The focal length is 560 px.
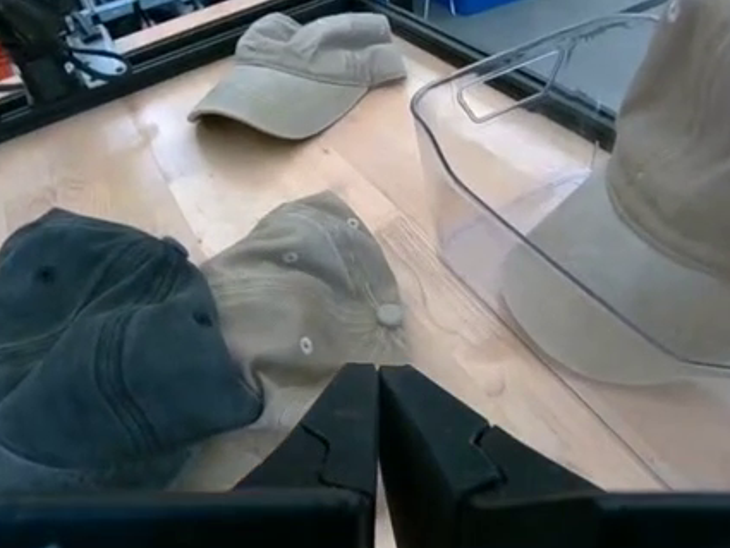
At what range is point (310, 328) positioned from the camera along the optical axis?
287 millimetres

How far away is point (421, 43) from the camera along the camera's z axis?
60.2 cm

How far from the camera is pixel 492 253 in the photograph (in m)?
0.378

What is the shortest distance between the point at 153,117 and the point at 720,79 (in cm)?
51.2

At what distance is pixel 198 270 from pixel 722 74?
0.818ft

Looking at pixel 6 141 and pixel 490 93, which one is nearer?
pixel 490 93

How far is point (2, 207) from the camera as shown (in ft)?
1.619

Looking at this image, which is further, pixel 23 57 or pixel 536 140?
pixel 23 57

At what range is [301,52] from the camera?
0.515m

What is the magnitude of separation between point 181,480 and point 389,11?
1.884 feet

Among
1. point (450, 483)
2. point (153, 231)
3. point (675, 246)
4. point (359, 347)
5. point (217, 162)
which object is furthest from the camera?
point (217, 162)

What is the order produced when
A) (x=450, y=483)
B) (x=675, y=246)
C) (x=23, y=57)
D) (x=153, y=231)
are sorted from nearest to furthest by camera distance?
(x=450, y=483), (x=675, y=246), (x=153, y=231), (x=23, y=57)

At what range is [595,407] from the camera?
0.964ft

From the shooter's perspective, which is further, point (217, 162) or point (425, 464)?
point (217, 162)

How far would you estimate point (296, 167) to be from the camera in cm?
48.0

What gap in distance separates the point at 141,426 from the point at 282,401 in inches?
2.47

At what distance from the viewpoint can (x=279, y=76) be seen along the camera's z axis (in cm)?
50.9

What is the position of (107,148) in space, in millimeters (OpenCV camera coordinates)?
(-262, -127, 547)

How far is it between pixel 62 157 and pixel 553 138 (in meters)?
0.468

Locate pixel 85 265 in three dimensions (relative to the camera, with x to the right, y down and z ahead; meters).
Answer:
(-0.149, -0.005, 0.285)

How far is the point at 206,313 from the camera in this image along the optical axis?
0.826 ft

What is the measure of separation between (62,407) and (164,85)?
502mm

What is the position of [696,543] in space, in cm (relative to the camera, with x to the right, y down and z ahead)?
(2.2, 1.8, 3.8)
